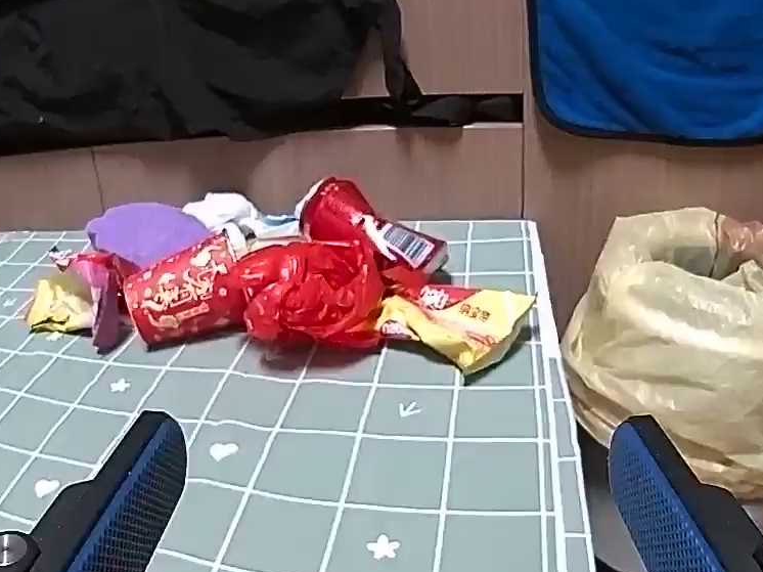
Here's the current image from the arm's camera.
The black bag at [149, 57] is the target; the vertical direction the yellow snack wrapper at [461, 323] needs to travel in the image is up.
The answer for where the blue towel at [697, 47] is vertically in the image relative to the red paper cup at [180, 303] is up.
In the photo, the blue towel at [697, 47] appears, relative to the black bag at [149, 57], more to the right.
The red can at [364, 226] sits, compared with the blue towel at [697, 47], to the left in the photo.
With the camera unmoved, the horizontal direction the red paper cup at [180, 303] must move in to be centred is right.
Since the red paper cup at [180, 303] won't move, the red plastic bag at [313, 298] must go to the left in the image to meet it.
from the camera's view, the yellow snack wrapper at [461, 323] is, relative to the red paper cup at [180, 303], on the right.
Moving the yellow snack wrapper at [461, 323] over to the yellow bag at [722, 344] requires a horizontal shift in the frame to the right.
